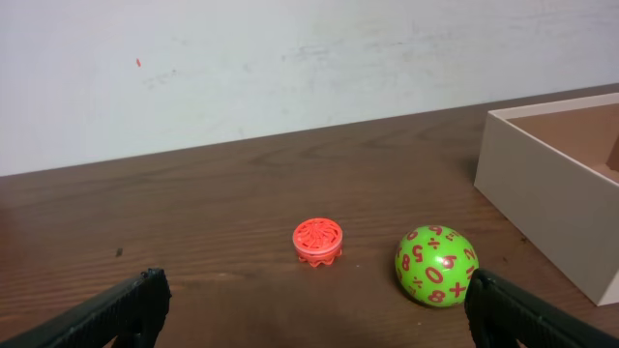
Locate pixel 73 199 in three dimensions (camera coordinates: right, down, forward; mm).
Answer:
(-372, 39, 485)

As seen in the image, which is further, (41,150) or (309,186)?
(41,150)

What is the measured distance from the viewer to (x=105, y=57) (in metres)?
0.50

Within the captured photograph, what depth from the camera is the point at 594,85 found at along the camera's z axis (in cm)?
63.9

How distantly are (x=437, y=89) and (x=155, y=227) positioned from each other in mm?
539

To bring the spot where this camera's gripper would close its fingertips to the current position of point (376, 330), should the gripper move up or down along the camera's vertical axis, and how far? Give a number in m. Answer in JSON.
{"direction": "down", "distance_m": 0.093}

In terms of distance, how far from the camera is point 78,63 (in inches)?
19.81

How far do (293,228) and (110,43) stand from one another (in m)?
0.42

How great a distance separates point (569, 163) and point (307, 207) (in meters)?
0.27

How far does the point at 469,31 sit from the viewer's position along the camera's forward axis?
554 millimetres

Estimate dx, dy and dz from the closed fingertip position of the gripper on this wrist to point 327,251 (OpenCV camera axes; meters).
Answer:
(0.016, 0.042, 0.213)

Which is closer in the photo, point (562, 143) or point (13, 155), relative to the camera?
point (562, 143)

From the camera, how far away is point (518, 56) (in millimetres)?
589

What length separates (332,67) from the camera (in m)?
0.56

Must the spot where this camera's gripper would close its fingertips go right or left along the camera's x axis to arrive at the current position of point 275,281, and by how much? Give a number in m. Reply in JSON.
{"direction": "left", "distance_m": 0.035}

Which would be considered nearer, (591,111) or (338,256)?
(338,256)

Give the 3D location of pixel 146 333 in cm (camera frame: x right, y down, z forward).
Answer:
(-4.6, 4.4, 8.6)

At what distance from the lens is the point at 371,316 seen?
10.44 inches

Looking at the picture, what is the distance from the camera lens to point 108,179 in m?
0.53

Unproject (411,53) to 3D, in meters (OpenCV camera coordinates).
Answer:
(0.178, -0.217, 0.562)

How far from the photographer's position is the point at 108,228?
41.2 cm

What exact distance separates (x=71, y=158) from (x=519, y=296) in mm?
714

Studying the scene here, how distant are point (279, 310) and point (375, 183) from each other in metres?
0.22

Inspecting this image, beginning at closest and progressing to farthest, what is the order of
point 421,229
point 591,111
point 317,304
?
point 421,229 < point 317,304 < point 591,111

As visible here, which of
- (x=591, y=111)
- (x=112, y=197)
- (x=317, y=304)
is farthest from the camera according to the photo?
(x=112, y=197)

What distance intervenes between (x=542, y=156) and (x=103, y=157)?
67.4cm

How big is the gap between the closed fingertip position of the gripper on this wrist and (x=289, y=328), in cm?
19.6
